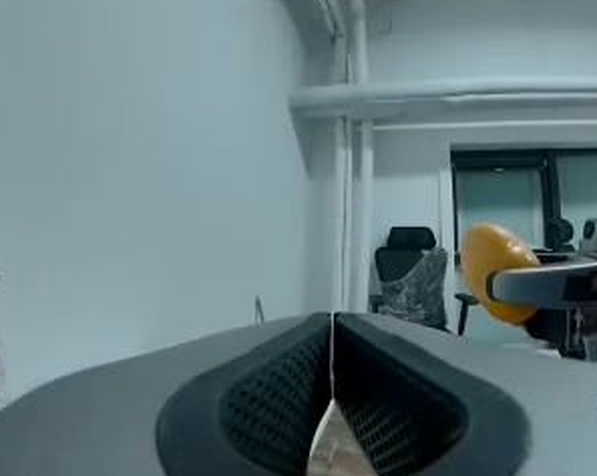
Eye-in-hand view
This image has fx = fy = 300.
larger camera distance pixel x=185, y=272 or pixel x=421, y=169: pixel x=421, y=169
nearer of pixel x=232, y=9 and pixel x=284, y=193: pixel x=232, y=9
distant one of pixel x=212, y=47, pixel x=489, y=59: pixel x=489, y=59
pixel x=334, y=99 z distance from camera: 181 centimeters
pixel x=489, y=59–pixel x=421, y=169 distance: 104 centimeters
